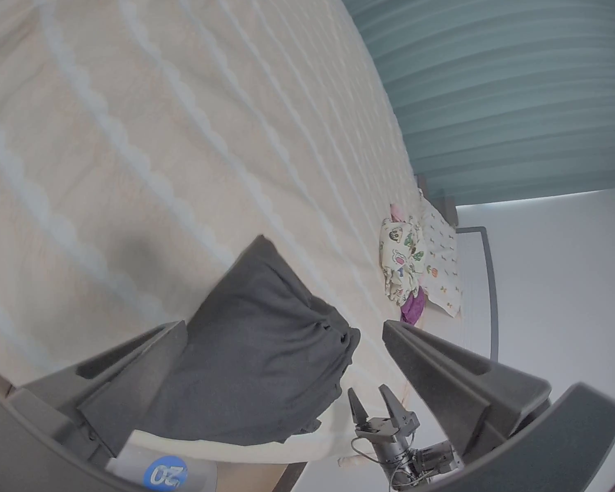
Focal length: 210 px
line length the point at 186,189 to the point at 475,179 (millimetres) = 1985
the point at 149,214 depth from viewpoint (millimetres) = 136
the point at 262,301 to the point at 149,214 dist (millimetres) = 137
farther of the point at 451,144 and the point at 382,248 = point at 451,144
